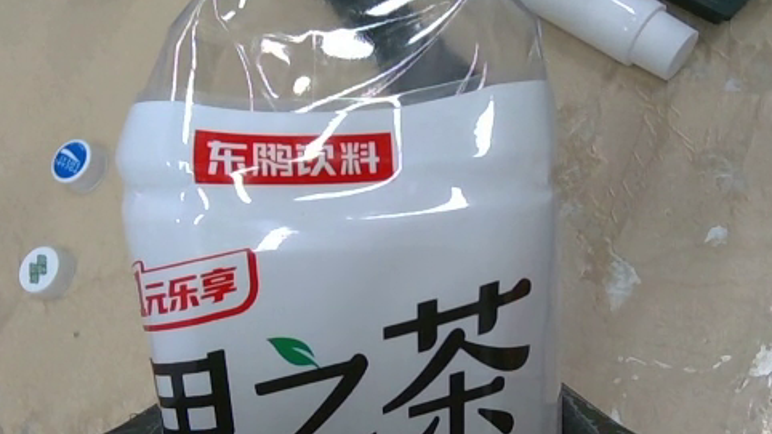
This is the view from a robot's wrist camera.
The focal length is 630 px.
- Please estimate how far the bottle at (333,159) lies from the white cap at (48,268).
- 35.0 cm
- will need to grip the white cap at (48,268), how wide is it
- 3.3 cm
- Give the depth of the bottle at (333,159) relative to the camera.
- 8.3 cm
